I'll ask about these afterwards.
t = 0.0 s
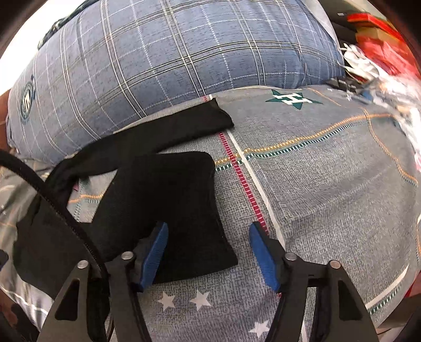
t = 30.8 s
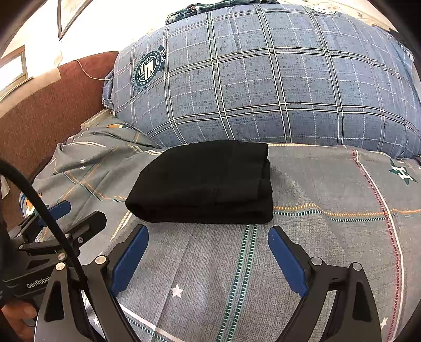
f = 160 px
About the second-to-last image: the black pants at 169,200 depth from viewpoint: 0.128m
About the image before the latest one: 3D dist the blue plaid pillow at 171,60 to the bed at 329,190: 0.366m
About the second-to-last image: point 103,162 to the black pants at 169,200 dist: 0.162m
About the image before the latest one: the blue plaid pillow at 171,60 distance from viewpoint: 0.276m
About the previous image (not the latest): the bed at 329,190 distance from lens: 0.119m
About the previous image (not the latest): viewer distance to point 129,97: 0.311m
